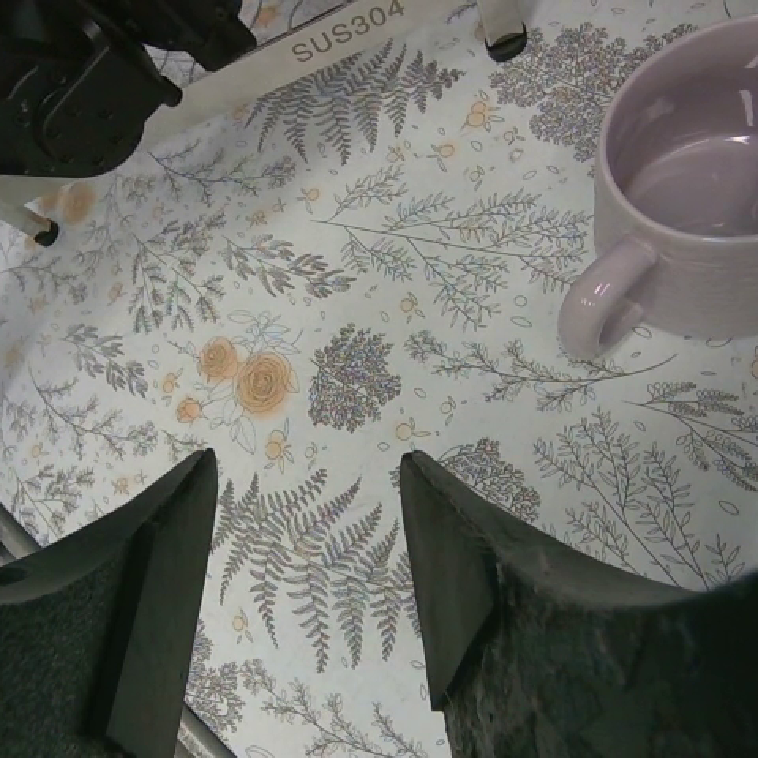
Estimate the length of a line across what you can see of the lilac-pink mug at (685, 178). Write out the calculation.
Physical span ≈ 11.7 cm
Endpoints: (685, 37), (685, 333)
Span in pixels = 333 - 37 = 296 px
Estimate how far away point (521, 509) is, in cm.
29.4
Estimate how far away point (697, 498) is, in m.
0.262
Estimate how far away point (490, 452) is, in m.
0.308
